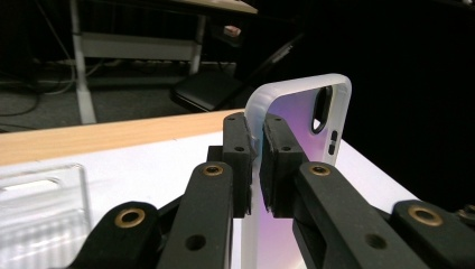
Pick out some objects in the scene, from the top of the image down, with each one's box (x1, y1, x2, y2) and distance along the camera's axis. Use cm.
- white metal desk: [69, 0, 258, 124], 142.1 cm
- black chair: [171, 34, 304, 112], 111.2 cm
- clear plastic tray: [0, 164, 91, 269], 27.4 cm

